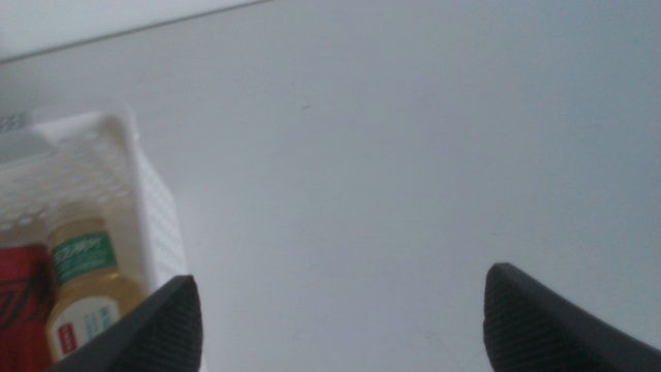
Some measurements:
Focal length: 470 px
To tap the bottle @ (99, 295) on the edge nearest to the gripper, which edge should the gripper aim for, left or right as seen by the camera? -> Right.
Would you disagree or agree that, from the camera's view, the bottle @ (99, 295) is not on the gripper's right? -> Agree.
